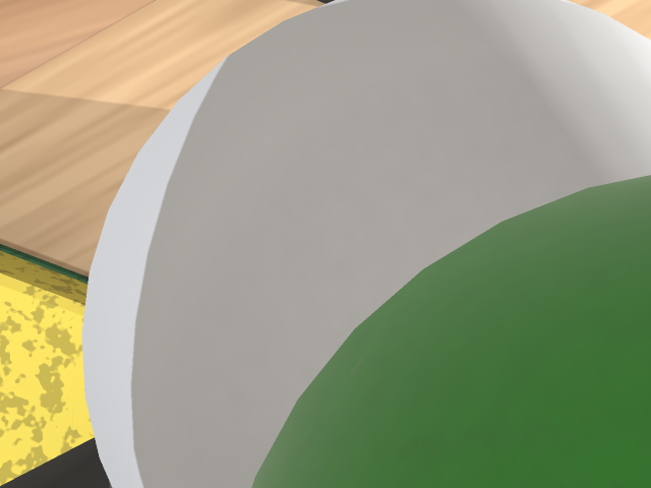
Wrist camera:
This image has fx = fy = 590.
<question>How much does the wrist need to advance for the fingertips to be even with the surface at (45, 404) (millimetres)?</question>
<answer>About 8 millimetres</answer>
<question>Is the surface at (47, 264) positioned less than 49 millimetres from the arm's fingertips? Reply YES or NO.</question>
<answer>NO</answer>
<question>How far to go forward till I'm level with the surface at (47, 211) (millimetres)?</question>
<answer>About 36 millimetres</answer>
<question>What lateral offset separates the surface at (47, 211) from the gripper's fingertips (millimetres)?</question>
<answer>Left: 79 millimetres</answer>
